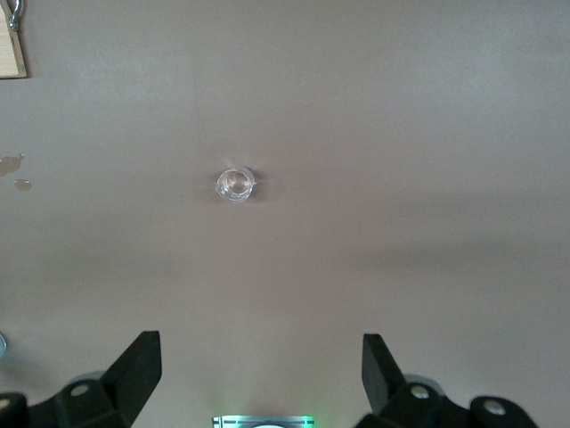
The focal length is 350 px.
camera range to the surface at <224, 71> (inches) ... 20
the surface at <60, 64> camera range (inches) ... 20
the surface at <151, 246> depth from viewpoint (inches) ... 23
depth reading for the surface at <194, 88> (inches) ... 20
